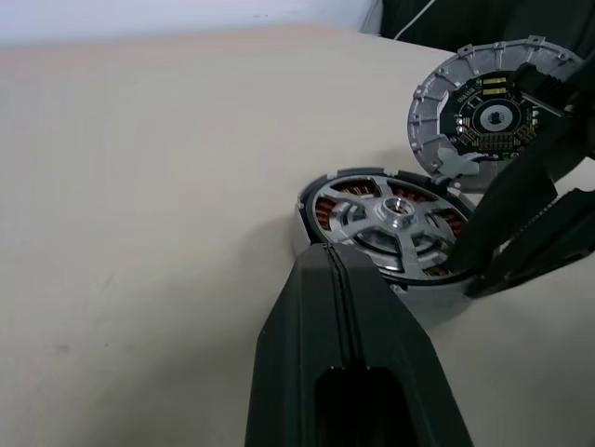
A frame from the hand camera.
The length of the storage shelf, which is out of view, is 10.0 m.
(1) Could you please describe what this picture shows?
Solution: The picture shows dark gripper parts around an opened round motor with copper windings on a pale tabletop, with a round metal part bearing a circuit board raised behind it.
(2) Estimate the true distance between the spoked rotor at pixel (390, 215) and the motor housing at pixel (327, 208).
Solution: 3.0 cm.
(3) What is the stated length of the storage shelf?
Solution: The stated length of the storage shelf is 10.0 m.
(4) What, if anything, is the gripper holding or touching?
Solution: The gripper appears to be touching the round, silver motor with a spoked face.
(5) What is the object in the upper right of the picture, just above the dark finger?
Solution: It is a round, silver metal part with a dark circuit board in its centre.
